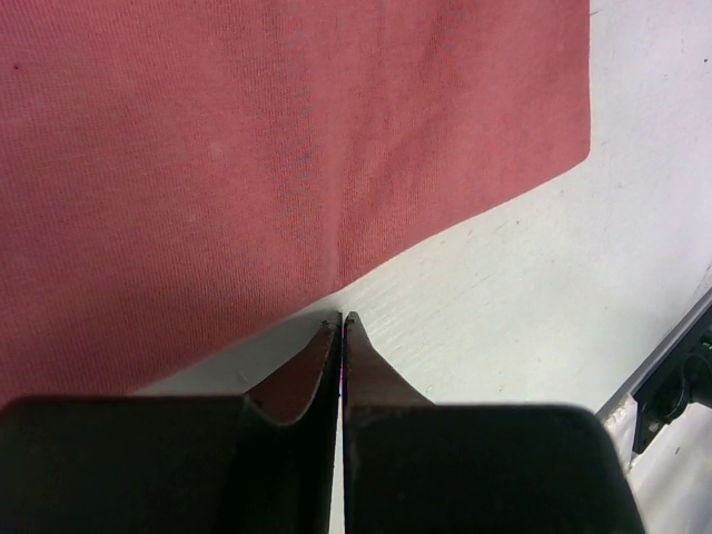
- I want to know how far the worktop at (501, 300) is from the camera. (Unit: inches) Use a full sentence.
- From where the picture was taken, the worktop at (501, 300) is about 8.1 inches away.
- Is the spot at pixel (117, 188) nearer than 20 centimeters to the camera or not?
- Yes
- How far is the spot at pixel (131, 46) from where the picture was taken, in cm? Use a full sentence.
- The distance from the camera to the spot at pixel (131, 46) is 9.2 centimeters.
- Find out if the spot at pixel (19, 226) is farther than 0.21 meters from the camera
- No
